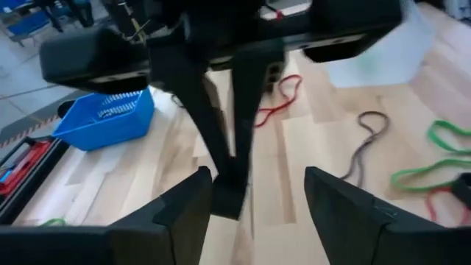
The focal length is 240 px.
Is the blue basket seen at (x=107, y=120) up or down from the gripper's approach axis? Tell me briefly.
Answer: The gripper should go down.
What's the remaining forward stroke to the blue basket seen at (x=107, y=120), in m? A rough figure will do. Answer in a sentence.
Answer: The along-axis distance from the fingertips to the blue basket seen at (x=107, y=120) works out to 0.26 m.
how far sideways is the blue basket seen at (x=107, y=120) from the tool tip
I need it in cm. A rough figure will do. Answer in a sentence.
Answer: Centering the tool tip on the blue basket seen at (x=107, y=120) calls for a sideways translation of 21 cm to the left.
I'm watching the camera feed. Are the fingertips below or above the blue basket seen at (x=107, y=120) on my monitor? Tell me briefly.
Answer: In the camera image, the fingertips are below the blue basket seen at (x=107, y=120).
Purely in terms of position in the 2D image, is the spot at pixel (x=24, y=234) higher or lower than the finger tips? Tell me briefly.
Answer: In the 2D image, the spot at pixel (x=24, y=234) appears lower than the finger tips.
